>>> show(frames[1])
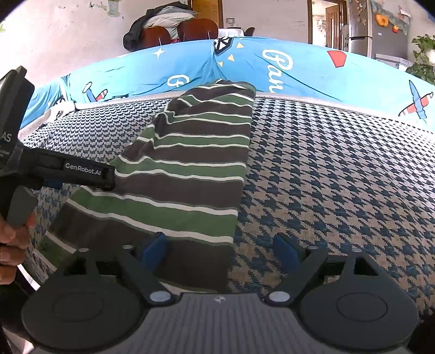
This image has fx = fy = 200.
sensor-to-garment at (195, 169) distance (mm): 238
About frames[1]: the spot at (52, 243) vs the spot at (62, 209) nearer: spot at (52, 243)
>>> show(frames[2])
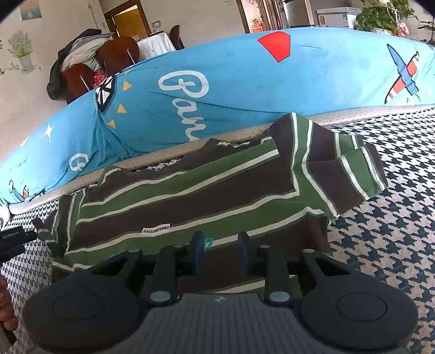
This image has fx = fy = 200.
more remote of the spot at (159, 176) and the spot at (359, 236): spot at (159, 176)
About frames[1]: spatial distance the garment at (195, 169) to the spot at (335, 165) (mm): 187
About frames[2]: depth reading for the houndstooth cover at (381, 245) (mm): 149
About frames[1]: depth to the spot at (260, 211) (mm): 187
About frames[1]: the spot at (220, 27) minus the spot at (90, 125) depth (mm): 2713
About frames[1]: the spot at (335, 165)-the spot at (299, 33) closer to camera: spot at (335, 165)
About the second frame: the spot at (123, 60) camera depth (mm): 1185
